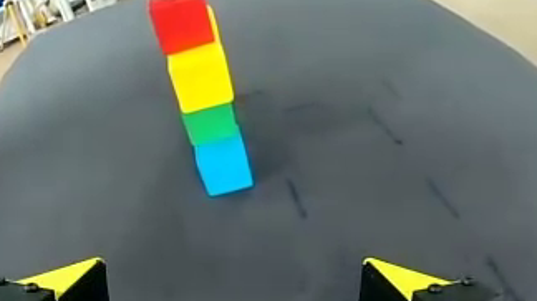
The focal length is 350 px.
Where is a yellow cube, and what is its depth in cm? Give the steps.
Pixel: (199, 78)
Opposite edges: (192, 48), (209, 105)
Size in pixels = sqrt((209 - 192)**2 + (105 - 48)**2) = 59 px
Actual size ~ 3.3 cm
Depth = focal length * actual size / size in pixels = 350 * 3.3 / 59 = 19.6 cm
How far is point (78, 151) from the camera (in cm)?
29.0
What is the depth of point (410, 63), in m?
0.303
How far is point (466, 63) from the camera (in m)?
0.290
